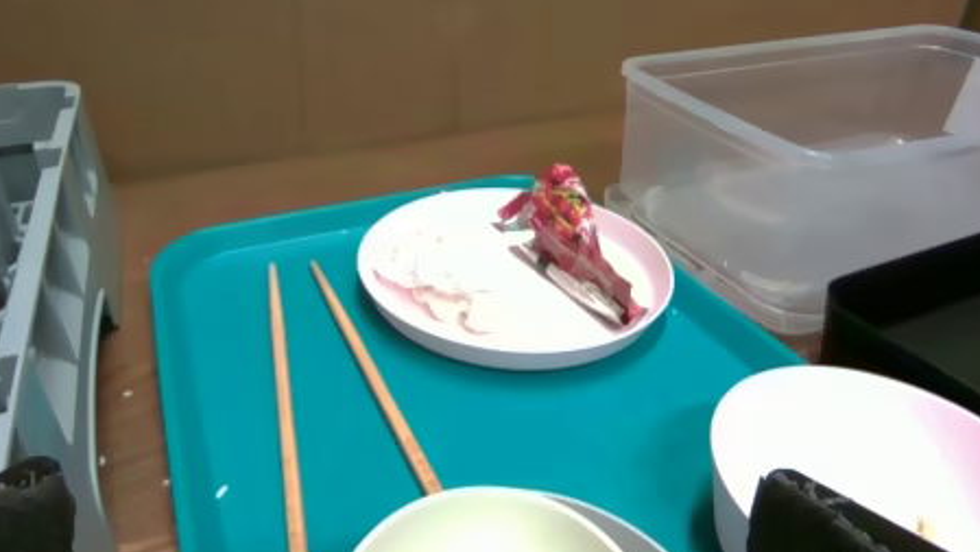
With sorted(objs, key=lambda o: -o.x), would the chopsticks at pixel <287, 428> appear before or after a detection at the image's centre column?

After

If the gripper drifted off the chopsticks at pixel <287, 428> and ended up over the wrapper at pixel <577, 241>, which way did it drift, right or left?

Right

Suppose the wrapper at pixel <577, 241> was the goal and the gripper had been traveling to the left as the camera sees it. Has it stopped short or overshot?

Overshot

